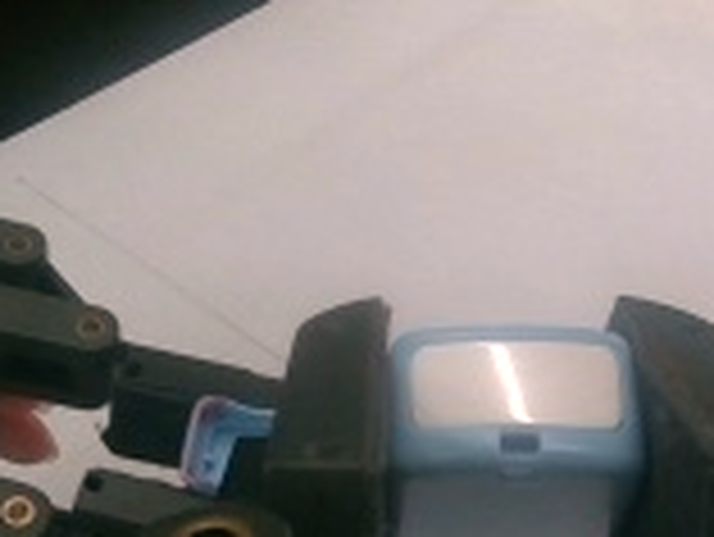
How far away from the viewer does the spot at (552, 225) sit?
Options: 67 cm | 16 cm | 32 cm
32 cm
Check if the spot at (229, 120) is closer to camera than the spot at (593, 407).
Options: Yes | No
No
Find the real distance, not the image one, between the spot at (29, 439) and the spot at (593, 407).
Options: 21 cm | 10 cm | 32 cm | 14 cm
14 cm
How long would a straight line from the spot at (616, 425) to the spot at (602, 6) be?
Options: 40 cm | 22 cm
40 cm
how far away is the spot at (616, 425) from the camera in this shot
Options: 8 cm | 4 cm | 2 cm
8 cm
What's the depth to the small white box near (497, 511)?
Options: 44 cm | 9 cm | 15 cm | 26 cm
9 cm
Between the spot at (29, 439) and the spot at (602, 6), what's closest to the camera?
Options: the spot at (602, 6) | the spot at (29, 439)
the spot at (29, 439)
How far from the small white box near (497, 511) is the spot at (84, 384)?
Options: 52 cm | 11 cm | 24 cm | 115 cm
11 cm
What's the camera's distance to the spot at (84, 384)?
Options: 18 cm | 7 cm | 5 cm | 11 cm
18 cm
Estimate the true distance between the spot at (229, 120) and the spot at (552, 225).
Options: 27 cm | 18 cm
18 cm
